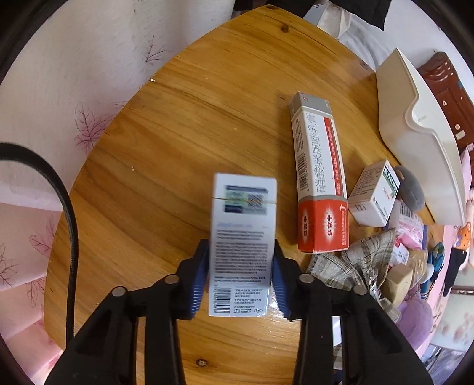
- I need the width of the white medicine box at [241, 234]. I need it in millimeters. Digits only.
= 40
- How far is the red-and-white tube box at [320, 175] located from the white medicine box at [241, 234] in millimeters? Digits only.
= 76
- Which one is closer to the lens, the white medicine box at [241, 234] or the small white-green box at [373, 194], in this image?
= white medicine box
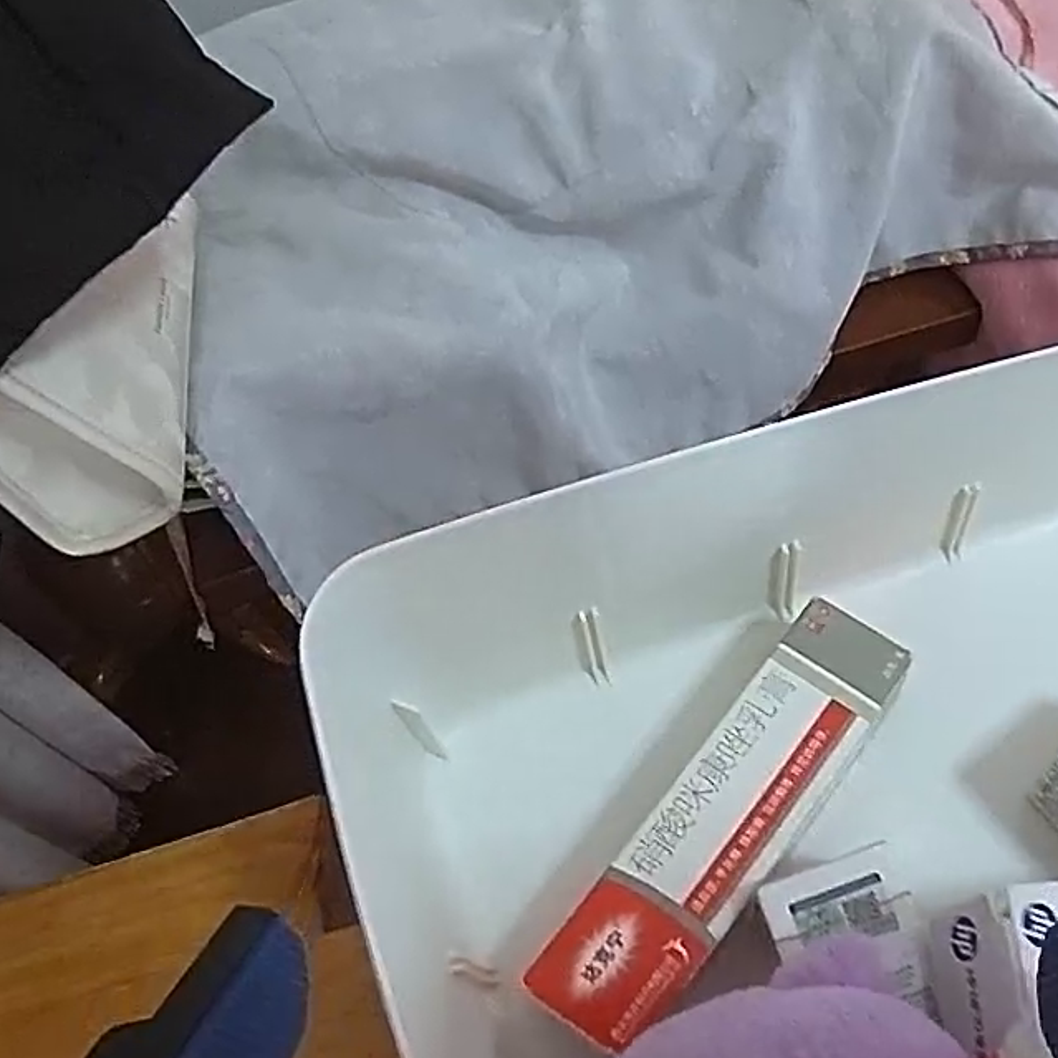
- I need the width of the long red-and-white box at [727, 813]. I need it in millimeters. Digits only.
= 32
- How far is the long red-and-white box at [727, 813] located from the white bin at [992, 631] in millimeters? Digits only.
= 108
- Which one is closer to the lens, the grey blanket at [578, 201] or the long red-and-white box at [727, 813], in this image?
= long red-and-white box
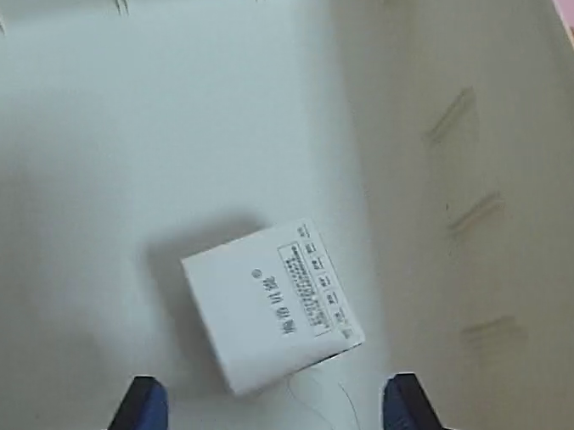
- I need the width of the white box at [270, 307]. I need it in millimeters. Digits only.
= 40
